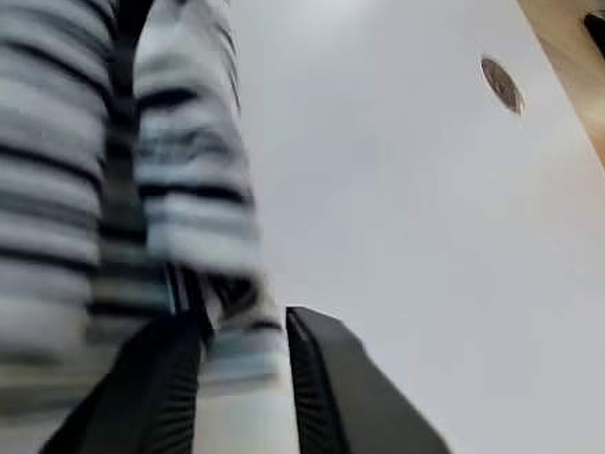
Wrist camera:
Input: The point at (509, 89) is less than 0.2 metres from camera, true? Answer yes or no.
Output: No.
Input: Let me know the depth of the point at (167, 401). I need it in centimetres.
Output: 6.6 centimetres.
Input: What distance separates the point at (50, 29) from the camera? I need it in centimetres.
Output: Roughly 10.2 centimetres from the viewpoint.
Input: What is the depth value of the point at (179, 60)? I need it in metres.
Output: Around 0.108 metres.
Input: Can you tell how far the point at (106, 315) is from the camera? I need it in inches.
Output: The point at (106, 315) sits about 3.4 inches away.
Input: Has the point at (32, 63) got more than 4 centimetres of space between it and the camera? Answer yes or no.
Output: Yes.
